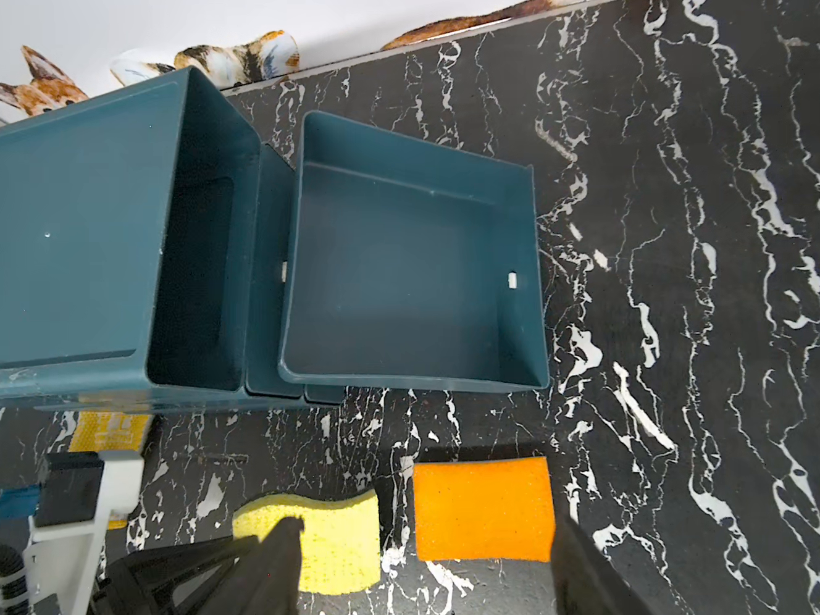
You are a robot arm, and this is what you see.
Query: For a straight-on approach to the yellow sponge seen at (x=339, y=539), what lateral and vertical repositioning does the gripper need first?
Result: 7.2 centimetres left and 22.0 centimetres down.
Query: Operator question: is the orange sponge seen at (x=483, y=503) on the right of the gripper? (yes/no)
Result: Yes.
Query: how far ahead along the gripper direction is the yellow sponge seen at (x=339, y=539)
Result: About 15.6 centimetres.
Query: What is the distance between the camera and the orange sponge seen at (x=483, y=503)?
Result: About 34.1 centimetres.
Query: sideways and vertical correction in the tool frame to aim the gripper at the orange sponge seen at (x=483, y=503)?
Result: 4.4 centimetres right and 20.2 centimetres down.
